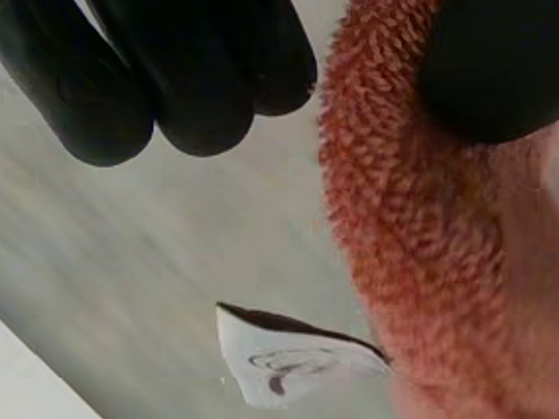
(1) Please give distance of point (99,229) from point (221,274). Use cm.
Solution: about 9.7cm
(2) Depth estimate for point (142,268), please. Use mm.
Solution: about 584mm
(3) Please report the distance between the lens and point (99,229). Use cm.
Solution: about 57.9cm
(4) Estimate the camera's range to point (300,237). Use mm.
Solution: about 575mm
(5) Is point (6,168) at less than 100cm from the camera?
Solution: yes
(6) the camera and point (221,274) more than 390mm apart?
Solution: yes
